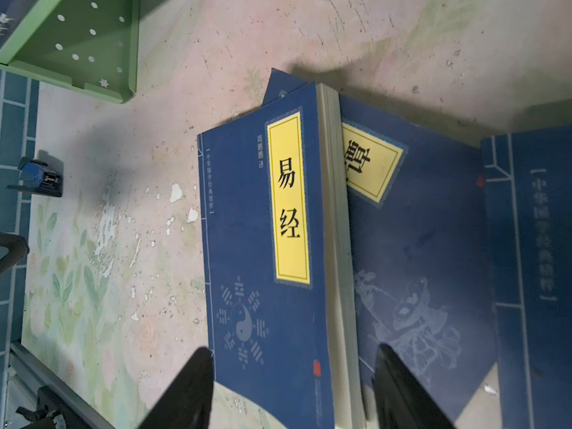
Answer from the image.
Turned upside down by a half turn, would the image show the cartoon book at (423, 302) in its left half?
yes

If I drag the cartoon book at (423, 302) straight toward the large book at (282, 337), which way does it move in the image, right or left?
left

